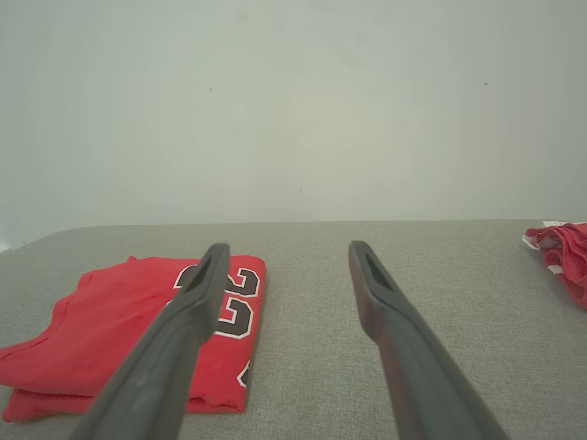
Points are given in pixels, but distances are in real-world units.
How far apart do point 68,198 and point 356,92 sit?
2.173ft

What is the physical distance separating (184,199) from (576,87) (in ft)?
2.339

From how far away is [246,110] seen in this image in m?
0.538

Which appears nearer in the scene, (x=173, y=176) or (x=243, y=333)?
(x=243, y=333)

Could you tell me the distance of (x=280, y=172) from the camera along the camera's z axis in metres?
0.575

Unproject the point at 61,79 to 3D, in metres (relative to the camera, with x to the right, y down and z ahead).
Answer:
(-0.448, -0.271, 0.569)

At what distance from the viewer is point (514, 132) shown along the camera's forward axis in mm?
492

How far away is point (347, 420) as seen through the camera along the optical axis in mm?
172

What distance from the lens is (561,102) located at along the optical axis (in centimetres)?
45.8

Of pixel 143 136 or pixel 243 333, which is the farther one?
pixel 143 136

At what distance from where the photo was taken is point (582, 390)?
172mm

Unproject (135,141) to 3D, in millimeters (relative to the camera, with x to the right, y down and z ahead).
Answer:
(-313, -156, 595)

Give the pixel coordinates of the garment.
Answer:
(110,324)

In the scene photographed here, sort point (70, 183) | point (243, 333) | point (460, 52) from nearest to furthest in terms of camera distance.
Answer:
point (243, 333) < point (460, 52) < point (70, 183)

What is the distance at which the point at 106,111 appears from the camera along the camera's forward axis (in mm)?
579

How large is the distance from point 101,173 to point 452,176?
2.297ft

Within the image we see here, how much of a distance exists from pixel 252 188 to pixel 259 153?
0.071 metres

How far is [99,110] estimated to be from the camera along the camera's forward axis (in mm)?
581
